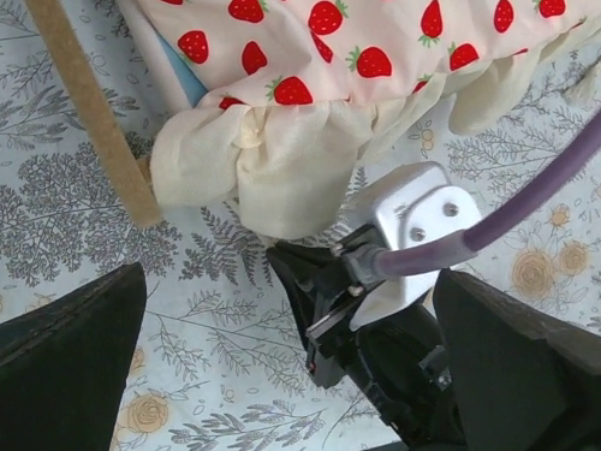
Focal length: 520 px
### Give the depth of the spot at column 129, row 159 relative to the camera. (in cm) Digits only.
20.7

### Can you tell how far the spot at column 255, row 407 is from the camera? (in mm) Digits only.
370

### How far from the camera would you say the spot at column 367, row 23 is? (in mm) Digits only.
243

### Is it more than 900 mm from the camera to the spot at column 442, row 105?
No.

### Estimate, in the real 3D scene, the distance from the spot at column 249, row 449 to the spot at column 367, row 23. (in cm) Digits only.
29.2

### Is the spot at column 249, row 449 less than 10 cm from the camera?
No.

